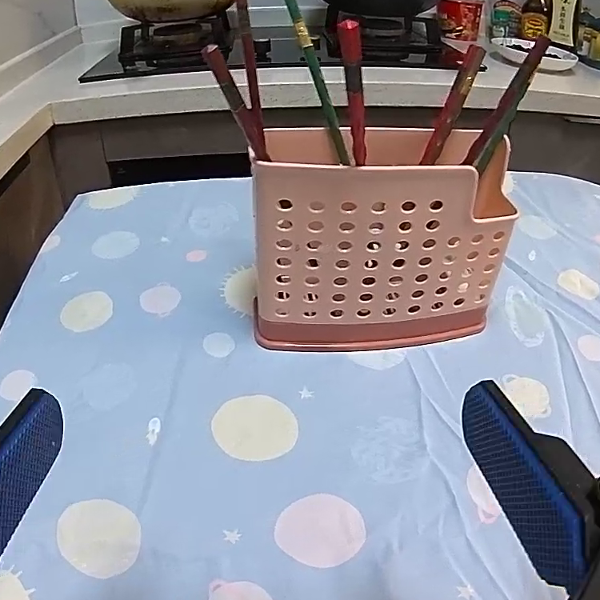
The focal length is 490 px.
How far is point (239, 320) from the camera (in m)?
0.382
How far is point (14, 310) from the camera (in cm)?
39.8
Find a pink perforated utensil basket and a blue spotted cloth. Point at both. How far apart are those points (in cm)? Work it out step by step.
Pink perforated utensil basket: pixel (387, 253), depth ~ 30.9 cm
Blue spotted cloth: pixel (263, 556), depth ~ 22.3 cm
Difference in the image plane ~ 17.8 cm
Depth difference = 30.9 - 22.3 = 8.6 cm
Total distance = sqrt(difference in the image plane**2 + depth difference**2) = sqrt(17.8**2 + 8.6**2) = 19.8 cm
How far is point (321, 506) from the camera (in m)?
0.247
